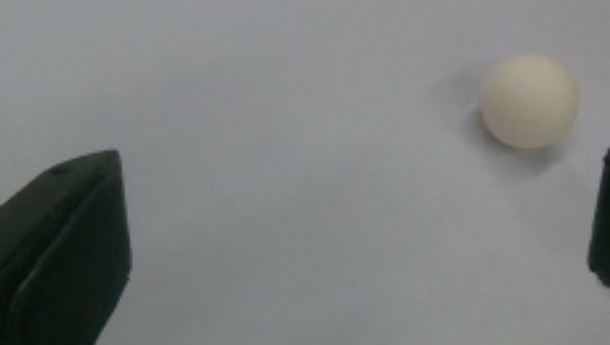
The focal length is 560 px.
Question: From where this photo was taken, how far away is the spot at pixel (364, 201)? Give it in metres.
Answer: about 0.214 metres

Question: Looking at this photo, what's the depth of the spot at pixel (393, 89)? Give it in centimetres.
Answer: about 24.9 centimetres

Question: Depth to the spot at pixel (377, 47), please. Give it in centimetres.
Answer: about 26.2 centimetres

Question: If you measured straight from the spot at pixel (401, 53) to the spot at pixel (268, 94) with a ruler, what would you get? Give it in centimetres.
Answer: about 7.0 centimetres

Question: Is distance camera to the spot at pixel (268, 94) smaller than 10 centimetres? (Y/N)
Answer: N

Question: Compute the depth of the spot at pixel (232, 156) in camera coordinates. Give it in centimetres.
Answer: about 21.5 centimetres

